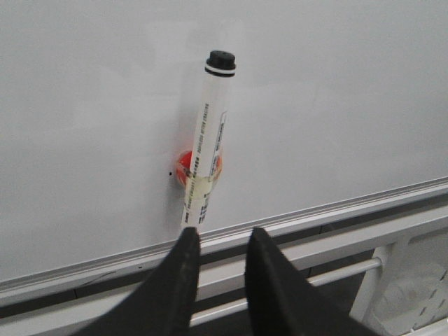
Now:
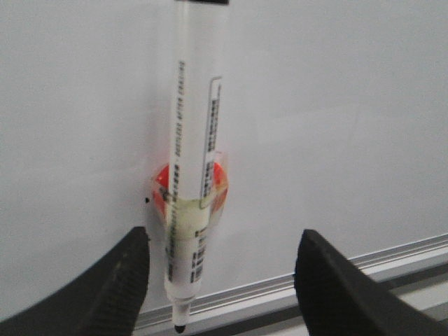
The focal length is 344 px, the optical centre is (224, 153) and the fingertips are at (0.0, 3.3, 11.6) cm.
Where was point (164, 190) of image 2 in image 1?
[187, 170]
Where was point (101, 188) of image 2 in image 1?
[145, 167]
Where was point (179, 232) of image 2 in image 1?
[195, 195]
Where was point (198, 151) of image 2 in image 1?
[210, 151]
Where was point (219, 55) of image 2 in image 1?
[227, 99]
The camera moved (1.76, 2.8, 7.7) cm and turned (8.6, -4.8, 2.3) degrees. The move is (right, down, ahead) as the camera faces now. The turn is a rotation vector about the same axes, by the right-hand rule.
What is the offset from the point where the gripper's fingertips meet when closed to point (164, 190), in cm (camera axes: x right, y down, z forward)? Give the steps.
Match in image 1: (187, 170)
Lens distortion: small
With the camera's turn undone = (187, 170) rotated by (-8.6, 4.8, -2.3) degrees = (217, 223)
Parallax in x = 217 - 164 = 53 px
Pixels from centre = 217 - 224 = -7 px
Depth = (focal length × move right - pixels from centre × move ahead) / parallax = (344 × 1.76 - (-7) × 7.7) / 53 = (605.44 - (-53.9)) / 53 = 659.34 / 53 = 12.4 cm
Right of the camera = (x - centre x) × depth / focal length = (164 - 224) × 12.4 / 344 = -2.2 cm
Down from the camera = (y - centre y) × depth / focal length = (190 - 153) × 12.4 / 344 = 1.3 cm
Offset = (right, down, depth) - fingertips = (-2.2, 1.3, 12.4) - (0.0, 3.3, 11.6) = (-2.2, -2.0, 0.8) cm
Would closing now pinch that exact spot? maybe
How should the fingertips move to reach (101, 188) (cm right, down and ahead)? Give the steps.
Match in image 1: (145, 167)
Lens distortion: small
With the camera's turn undone = (145, 167) rotated by (-8.6, 4.8, -2.3) degrees = (175, 221)
Parallax in x = 175 - 101 = 74 px
Pixels from centre = 175 - 224 = -49 px
Depth = (focal length × move right - pixels from centre × move ahead) / parallax = (344 × 1.76 - (-49) × 7.7) / 74 = (605.44 - (-377.3)) / 74 = 982.74 / 74 = 13.3 cm
Right of the camera = (x - centre x) × depth / focal length = (101 - 224) × 13.3 / 344 = -4.8 cm
Down from the camera = (y - centre y) × depth / focal length = (188 - 153) × 13.3 / 344 = 1.4 cm
Offset = (right, down, depth) - fingertips = (-4.8, 1.4, 13.3) - (0.0, 3.3, 11.6) = (-4.8, -1.9, 1.7) cm
Would closing now pinch that exact spot? no
